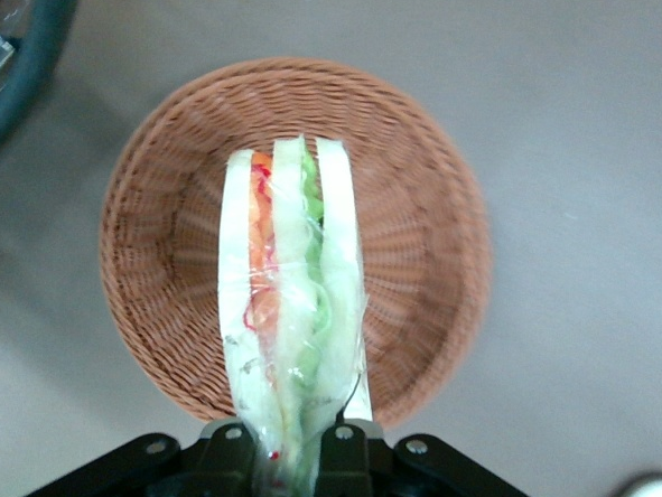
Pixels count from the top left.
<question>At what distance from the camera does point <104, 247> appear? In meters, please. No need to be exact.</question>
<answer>0.34 m</answer>
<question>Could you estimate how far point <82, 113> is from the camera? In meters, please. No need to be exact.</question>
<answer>0.38 m</answer>
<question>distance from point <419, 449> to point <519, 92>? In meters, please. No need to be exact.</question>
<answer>0.31 m</answer>
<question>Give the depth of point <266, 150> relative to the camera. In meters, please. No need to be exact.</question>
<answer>0.35 m</answer>
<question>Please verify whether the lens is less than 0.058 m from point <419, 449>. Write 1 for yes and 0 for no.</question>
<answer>0</answer>
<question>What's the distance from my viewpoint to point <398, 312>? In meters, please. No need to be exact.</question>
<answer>0.36 m</answer>
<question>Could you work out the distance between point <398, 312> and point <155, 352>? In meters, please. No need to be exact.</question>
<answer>0.20 m</answer>
